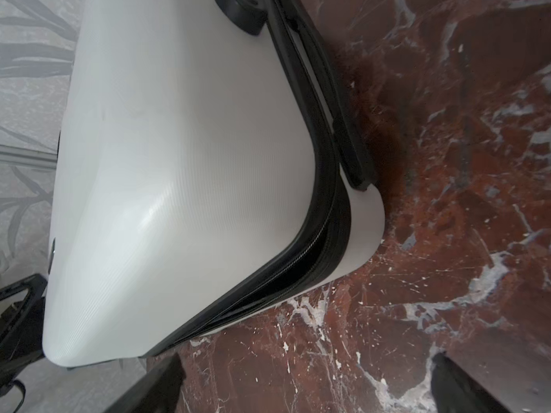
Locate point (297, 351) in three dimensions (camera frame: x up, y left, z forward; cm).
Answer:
(-16.5, -2.7, 31.5)

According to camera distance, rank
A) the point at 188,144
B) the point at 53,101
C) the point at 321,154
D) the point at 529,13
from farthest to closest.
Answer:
1. the point at 53,101
2. the point at 529,13
3. the point at 321,154
4. the point at 188,144

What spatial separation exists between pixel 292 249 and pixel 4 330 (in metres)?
0.32

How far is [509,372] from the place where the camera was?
16.1cm

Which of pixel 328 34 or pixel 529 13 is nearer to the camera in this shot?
pixel 529 13

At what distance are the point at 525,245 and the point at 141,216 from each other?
22.8 centimetres

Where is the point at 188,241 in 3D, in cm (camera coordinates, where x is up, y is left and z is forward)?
(-1.5, 3.8, 12.1)

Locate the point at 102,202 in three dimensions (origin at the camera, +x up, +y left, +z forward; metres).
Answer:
(0.001, 0.080, 0.134)

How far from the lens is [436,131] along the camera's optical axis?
0.21 metres

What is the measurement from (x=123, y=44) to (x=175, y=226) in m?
0.09

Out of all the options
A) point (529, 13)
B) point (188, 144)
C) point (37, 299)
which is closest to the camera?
point (188, 144)

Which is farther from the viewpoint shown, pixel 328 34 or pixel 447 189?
pixel 328 34

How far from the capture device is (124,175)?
0.406ft

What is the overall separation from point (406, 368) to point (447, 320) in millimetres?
56

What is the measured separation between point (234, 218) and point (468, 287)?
0.18m

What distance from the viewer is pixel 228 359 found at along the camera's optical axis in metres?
0.43

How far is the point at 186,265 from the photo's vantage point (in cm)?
13.2

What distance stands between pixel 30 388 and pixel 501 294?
93.5 centimetres

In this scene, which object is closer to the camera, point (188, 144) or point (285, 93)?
point (188, 144)

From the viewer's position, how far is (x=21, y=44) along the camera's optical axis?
52.6cm

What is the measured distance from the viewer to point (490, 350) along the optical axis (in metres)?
0.17

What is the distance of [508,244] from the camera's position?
0.17 metres

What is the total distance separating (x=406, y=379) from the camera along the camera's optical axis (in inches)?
8.39
